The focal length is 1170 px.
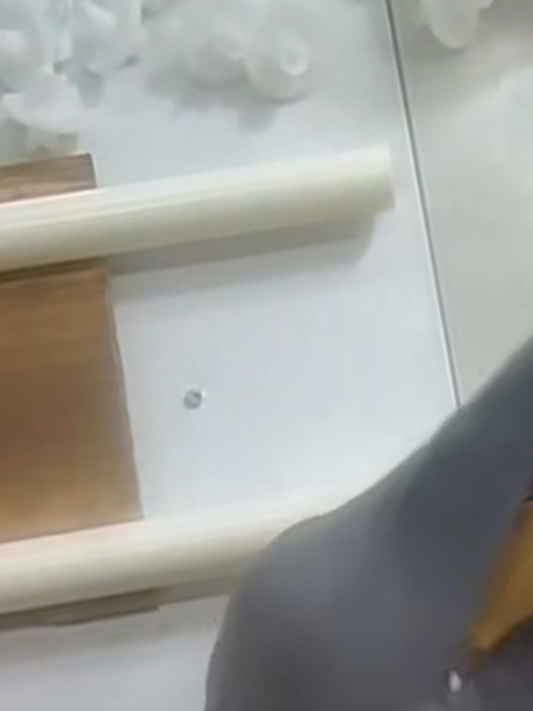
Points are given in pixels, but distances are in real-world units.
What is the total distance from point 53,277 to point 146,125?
64mm

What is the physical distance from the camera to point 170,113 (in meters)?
0.40

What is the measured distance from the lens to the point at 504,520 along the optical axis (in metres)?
0.20

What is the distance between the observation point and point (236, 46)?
393 mm

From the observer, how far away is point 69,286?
14.72 inches

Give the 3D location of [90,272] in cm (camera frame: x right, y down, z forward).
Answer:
(-5.6, -2.6, 37.7)

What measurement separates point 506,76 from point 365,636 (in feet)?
0.86

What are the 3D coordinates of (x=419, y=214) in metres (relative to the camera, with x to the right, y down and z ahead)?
(0.050, -0.045, 0.390)

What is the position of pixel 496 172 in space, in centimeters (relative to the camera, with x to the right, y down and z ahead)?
(7.7, -6.0, 40.3)

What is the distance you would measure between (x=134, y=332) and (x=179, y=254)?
3.1 cm

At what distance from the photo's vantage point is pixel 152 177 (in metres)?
0.39

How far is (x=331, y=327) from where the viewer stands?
37.7 cm

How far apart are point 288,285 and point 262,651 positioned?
0.18 m

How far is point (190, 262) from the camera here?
385 millimetres

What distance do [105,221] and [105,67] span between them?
56mm

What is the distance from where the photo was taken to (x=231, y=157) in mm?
397

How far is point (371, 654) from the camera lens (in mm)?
197

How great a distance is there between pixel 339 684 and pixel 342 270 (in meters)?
0.20
